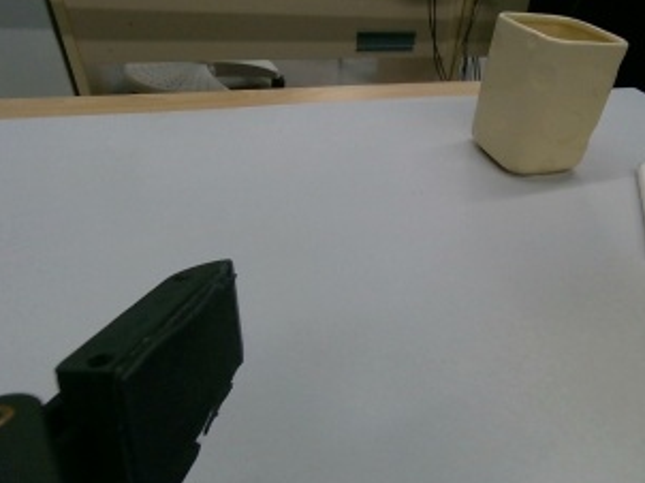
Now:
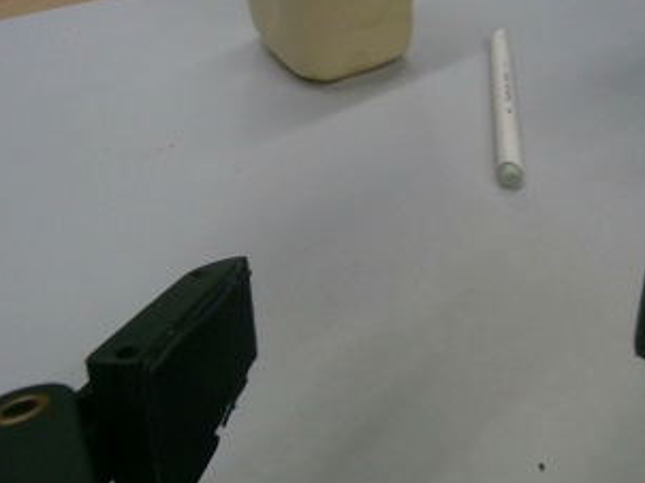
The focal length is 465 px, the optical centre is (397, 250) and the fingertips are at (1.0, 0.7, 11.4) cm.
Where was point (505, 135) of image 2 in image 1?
out of view
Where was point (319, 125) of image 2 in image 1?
[516, 199]
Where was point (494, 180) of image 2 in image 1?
out of view
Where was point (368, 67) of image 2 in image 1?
[550, 170]
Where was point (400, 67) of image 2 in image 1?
[570, 175]
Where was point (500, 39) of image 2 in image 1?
out of view
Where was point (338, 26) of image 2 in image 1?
[543, 139]
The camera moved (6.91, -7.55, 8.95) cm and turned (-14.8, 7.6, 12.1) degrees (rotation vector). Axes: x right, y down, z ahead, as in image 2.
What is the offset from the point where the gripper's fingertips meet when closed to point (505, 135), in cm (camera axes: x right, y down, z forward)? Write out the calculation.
In image 1: out of view, so can't triangulate
Estimated depth ≈ 24.7 cm
Right of the camera = (x - centre x) · depth / focal length = (505 - 397) · 24.7 / 465 = 5.7 cm
Down from the camera = (y - centre y) · depth / focal length = (135 - 250) · 24.7 / 465 = -6.1 cm
From the fingertips = (right, down, depth) - fingertips = (5.7, -6.1, 24.7) - (1.0, 0.7, 11.4) = (4.7, -6.8, 13.3) cm
Between the fingers? no
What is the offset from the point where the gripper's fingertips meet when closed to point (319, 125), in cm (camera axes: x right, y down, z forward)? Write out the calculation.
In image 1: (516, 199)
Lens distortion: small
Without the rotation = (516, 199) rotated by (14.8, -7.6, -12.1) degrees = (431, 55)
Parallax in x = 431 - 319 = 112 px
Pixels from centre = 431 - 397 = 34 px
Depth = (focal length · move right - pixels from centre · move ahead) / parallax = (465 · 6.91 - 34 · 8.95) / 112 = (3213.15 - 304.3) / 112 = 2908.85 / 112 = 26.0 cm
Right of the camera = (x - centre x) · depth / focal length = (319 - 397) · 26.0 / 465 = -4.4 cm
Down from the camera = (y - centre y) · depth / focal length = (125 - 250) · 26.0 / 465 = -7.0 cm
From the fingertips = (right, down, depth) - fingertips = (-4.4, -7.0, 26.0) - (1.0, 0.7, 11.4) = (-5.4, -7.7, 14.6) cm
Between the fingers? no
